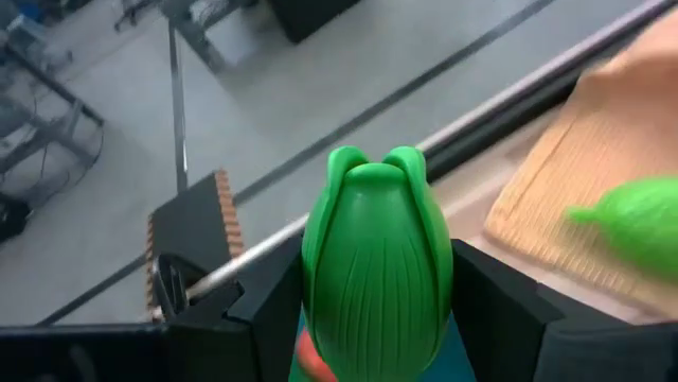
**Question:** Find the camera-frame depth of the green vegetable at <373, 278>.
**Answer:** 3.3 in.

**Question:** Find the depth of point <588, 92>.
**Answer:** 9.6 in.

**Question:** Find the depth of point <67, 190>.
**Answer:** 101.0 in.

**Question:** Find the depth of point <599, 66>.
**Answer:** 9.1 in.

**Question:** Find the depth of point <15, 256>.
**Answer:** 90.7 in.

